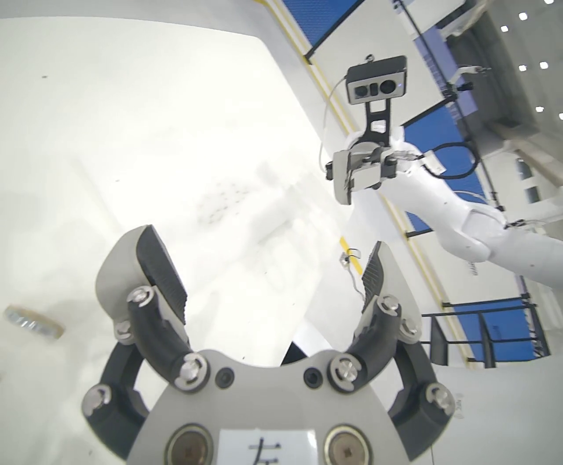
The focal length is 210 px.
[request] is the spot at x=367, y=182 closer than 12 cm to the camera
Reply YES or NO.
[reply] NO
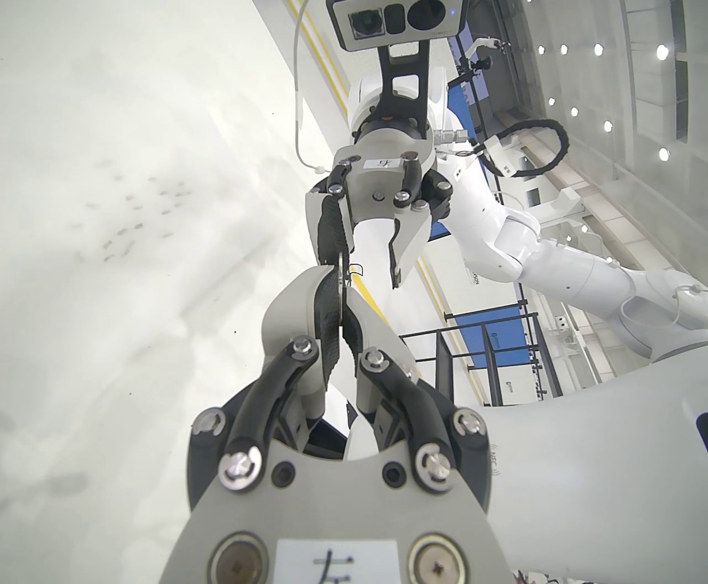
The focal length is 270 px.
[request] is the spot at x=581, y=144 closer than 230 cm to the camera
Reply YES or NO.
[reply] NO
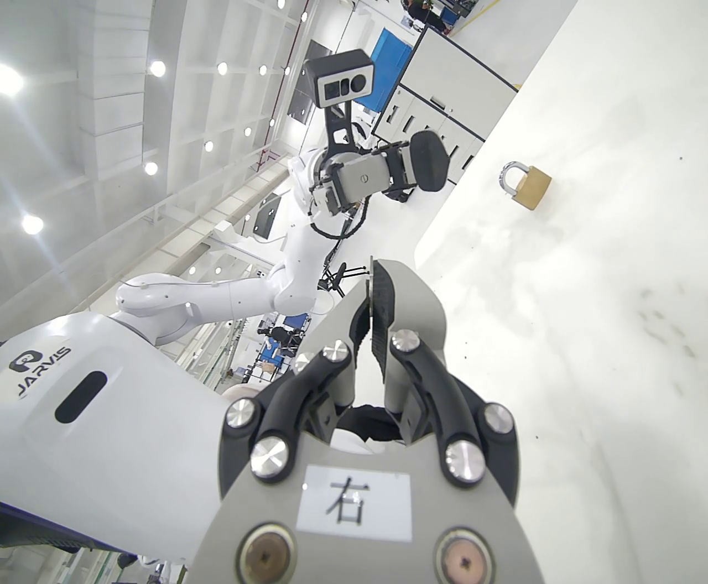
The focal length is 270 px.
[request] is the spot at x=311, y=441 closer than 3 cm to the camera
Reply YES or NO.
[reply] NO
